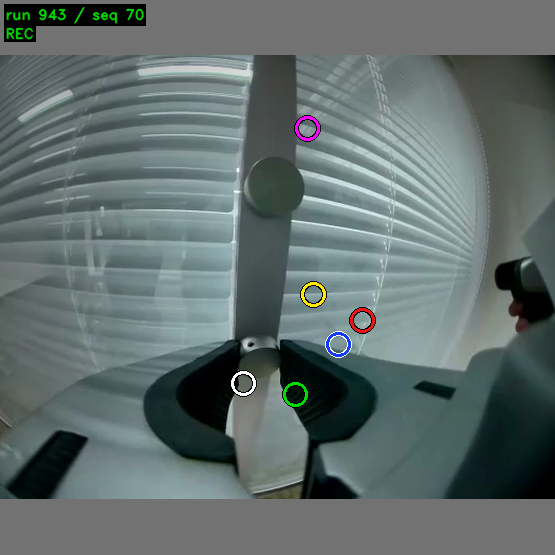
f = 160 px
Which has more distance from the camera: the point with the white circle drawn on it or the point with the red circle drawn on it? point with the red circle drawn on it
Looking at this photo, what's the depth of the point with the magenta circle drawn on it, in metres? 0.115
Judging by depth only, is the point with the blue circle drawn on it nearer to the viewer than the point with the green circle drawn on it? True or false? false
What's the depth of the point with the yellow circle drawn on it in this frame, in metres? 0.168
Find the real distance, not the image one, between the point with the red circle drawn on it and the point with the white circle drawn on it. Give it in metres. 0.175
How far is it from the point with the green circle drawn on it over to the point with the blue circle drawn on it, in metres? 0.146
